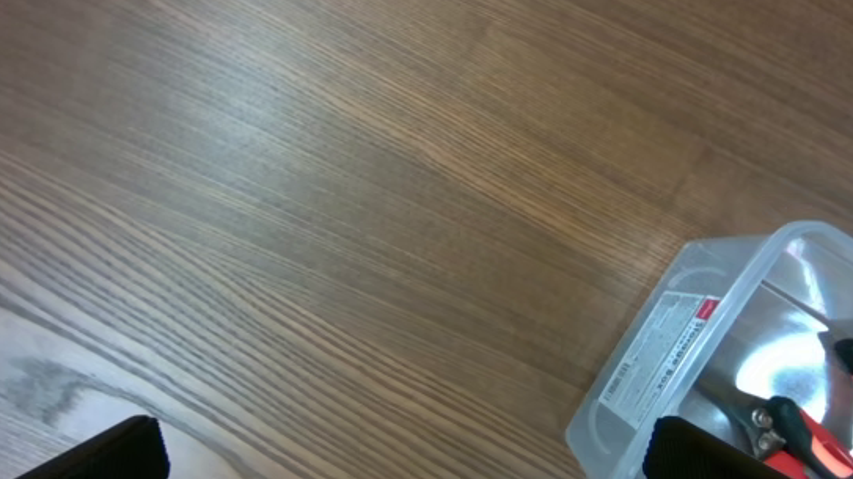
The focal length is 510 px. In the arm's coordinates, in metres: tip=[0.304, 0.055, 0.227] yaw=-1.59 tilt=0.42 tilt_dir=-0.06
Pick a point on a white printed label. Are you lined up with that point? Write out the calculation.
White printed label: pixel (662, 354)
Going straight down, the gripper lands at: (403, 296)
Gap right in the picture ≈ 0.140 m
Gap up in the picture ≈ -0.023 m
Picture right, in the arm's axes = (cos(yaw), sin(yaw)) = (cos(-1.59), sin(-1.59)) = (-0.019, -1.000)
Picture up, in the arm's axes = (-sin(yaw), cos(yaw)) = (1.000, -0.019)
Move = gap right · picture right + gap up · picture up = 0.140 · (-0.019, -1.000) + (-0.023) · (1.000, -0.019) = (-0.026, -0.140) m
New position = tip + move = (0.304, 0.055) + (-0.026, -0.140) = (0.278, -0.085) m
Distance to move = √((-0.026)² + (-0.140)²) = 0.142 m
Lined up (within 0.02 m)? 0.142 ≥ 0.02, so no
